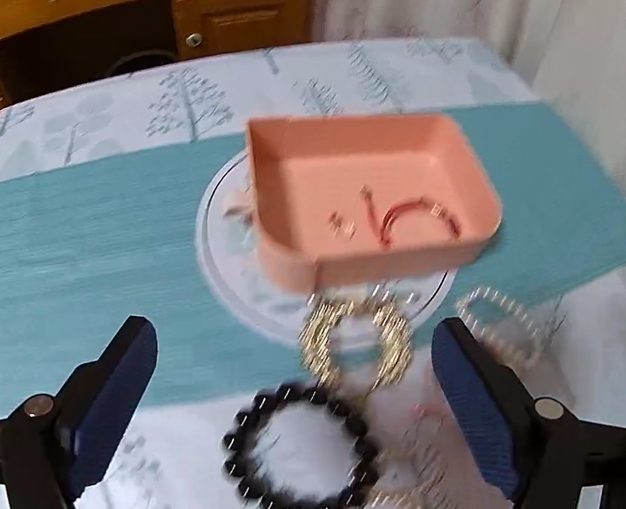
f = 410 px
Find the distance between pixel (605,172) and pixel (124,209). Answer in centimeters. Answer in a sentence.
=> It comes to 49.9 cm.
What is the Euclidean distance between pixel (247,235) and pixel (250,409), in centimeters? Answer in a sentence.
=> The distance is about 13.0 cm.
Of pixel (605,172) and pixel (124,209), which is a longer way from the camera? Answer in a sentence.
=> It's pixel (605,172).
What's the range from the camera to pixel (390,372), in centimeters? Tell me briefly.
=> Close to 25.3 cm.
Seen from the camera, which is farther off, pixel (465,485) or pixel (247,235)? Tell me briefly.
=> pixel (247,235)
